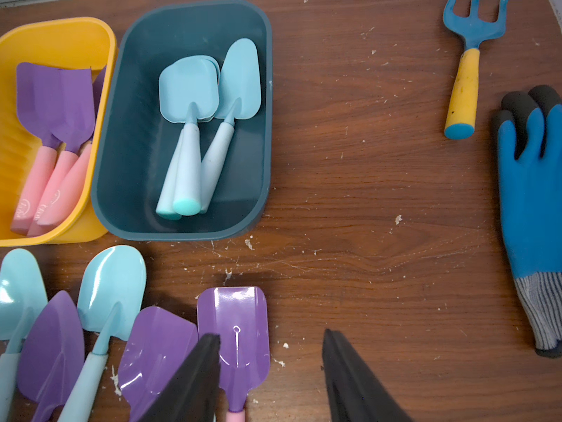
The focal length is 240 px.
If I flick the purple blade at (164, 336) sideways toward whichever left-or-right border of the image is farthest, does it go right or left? right
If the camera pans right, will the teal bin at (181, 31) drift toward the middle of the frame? no
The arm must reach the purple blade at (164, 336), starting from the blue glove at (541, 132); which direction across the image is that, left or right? left
